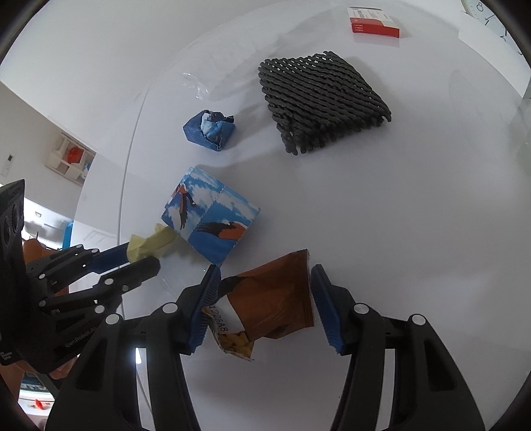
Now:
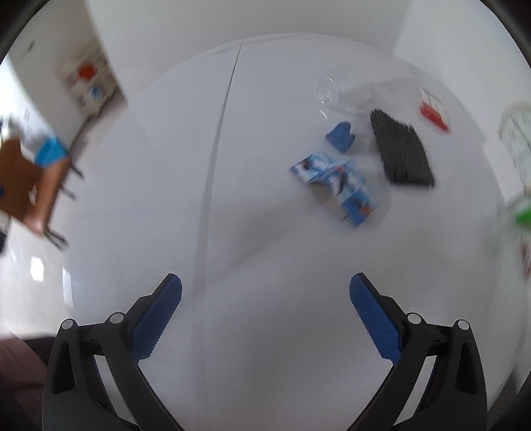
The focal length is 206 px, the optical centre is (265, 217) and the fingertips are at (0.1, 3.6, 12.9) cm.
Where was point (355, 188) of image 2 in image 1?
[206, 207]
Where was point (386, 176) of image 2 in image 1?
[291, 145]
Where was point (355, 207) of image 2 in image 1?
[211, 235]
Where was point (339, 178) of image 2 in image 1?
[179, 205]
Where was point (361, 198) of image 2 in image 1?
[217, 219]
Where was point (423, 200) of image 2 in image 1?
[372, 148]
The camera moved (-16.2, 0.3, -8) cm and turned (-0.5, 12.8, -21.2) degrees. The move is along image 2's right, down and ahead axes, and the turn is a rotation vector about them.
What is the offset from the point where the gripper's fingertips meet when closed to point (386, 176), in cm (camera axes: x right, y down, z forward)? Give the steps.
Same point in image 1: (291, 145)
Lens distortion: too large to triangulate
Estimated depth ≈ 24.5 cm
Right of the camera ≈ 16.9 cm
Down from the camera ≈ -5.8 cm
Offset = (right, down, depth) − fingertips = (16.9, -5.8, 24.5) − (0.1, 3.6, 12.9) = (16.8, -9.4, 11.6) cm
If I closed now, would that point be between the fingertips? no
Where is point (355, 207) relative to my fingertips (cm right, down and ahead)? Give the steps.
Same point in image 1: (211, 235)
Lens distortion: small
Corrected for the turn = (211, 235) rotated by (0.5, -12.8, 21.2) degrees = (156, 203)
Disparity in x = 156 − 355 = -199 px
Pixels from centre = 156 − 265 = -109 px
Depth = (focal length × move right − pixels from centre × move ahead) ÷ disparity = (206 × (-16.2) − (-109) × (-8)) ÷ (-199) = (-3337.2 − 872) ÷ (-199) = -4209.2 ÷ (-199) = 21.2 cm
Right of the camera ≈ 10.0 cm
Down from the camera ≈ -1.1 cm
Offset = (right, down, depth) − fingertips = (10.0, -1.1, 21.2) − (0.1, 3.6, 12.9) = (9.9, -4.7, 8.3) cm
If I closed now, would that point be between the fingertips? no
